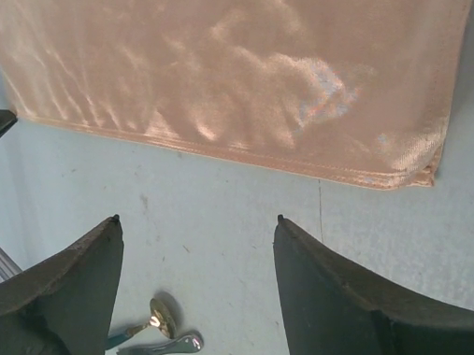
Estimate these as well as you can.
The distance separating the spoon at column 188, row 345 from the fingertips is 238 mm.
The lateral correction needed for the cloth at column 268, row 60 is to the right.
